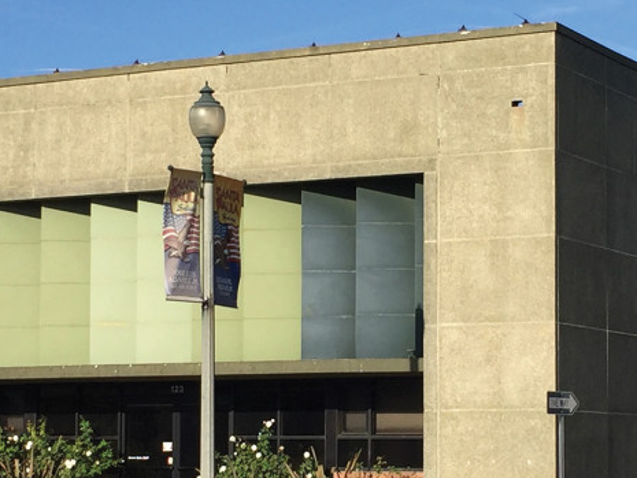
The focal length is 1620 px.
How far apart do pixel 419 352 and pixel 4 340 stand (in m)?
7.96

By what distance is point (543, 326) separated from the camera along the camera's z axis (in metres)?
24.0

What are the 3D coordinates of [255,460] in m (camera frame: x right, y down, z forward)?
(-1.04, 3.67, 26.75)

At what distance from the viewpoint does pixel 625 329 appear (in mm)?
25995

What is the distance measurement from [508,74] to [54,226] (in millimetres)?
8759

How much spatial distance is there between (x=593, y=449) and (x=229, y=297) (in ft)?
24.3

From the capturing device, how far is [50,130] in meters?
28.0

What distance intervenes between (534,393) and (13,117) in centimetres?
1052

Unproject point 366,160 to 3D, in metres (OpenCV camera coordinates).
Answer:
(0.76, -1.22, 25.56)

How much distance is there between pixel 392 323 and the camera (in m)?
25.8

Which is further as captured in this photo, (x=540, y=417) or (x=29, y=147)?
(x=29, y=147)

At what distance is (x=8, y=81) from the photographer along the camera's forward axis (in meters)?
28.3

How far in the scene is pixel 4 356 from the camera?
94.5 feet

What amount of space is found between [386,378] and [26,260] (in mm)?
7005

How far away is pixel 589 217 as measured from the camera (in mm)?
25120

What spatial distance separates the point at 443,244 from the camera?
2476 cm

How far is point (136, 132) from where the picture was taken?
2730 cm

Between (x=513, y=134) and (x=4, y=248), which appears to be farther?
(x=4, y=248)

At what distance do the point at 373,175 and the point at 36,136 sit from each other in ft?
20.7

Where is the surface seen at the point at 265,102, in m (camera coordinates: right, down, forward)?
(-0.86, -2.21, 26.38)

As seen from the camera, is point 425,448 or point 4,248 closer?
point 425,448
